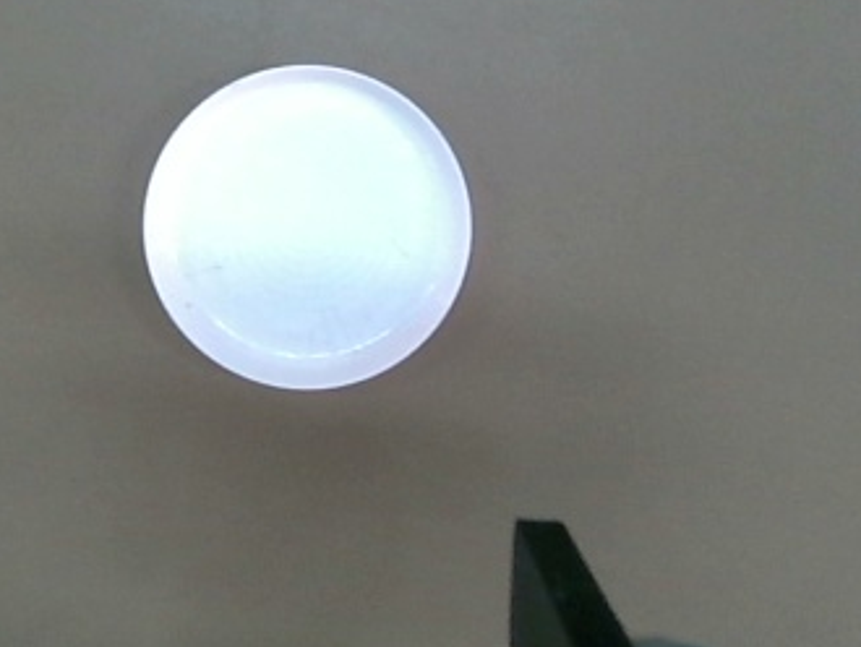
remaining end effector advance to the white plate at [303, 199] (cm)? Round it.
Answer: around 43 centimeters
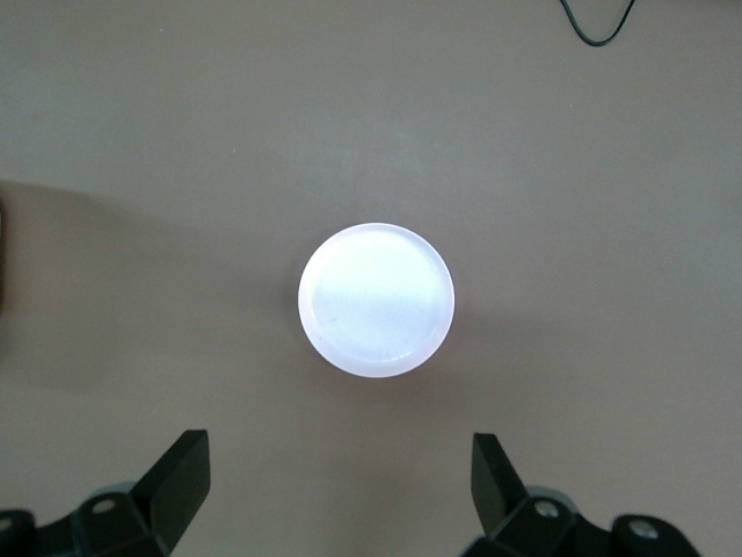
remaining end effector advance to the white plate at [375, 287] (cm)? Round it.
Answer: around 38 centimeters
